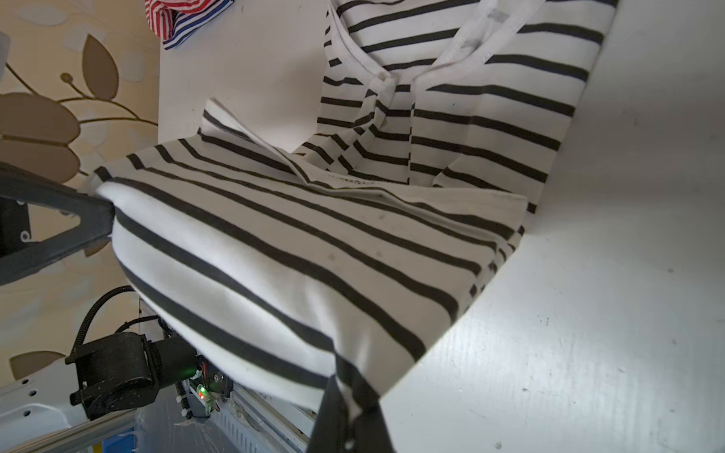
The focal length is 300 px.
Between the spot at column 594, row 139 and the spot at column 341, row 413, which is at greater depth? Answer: spot at column 594, row 139
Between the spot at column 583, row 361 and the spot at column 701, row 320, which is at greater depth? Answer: spot at column 583, row 361
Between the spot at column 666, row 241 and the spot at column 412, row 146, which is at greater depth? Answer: spot at column 412, row 146
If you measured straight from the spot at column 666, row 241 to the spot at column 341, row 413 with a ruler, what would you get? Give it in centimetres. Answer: 18.2
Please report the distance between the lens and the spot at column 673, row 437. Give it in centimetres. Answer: 15.9
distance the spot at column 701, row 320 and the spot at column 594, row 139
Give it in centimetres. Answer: 9.6
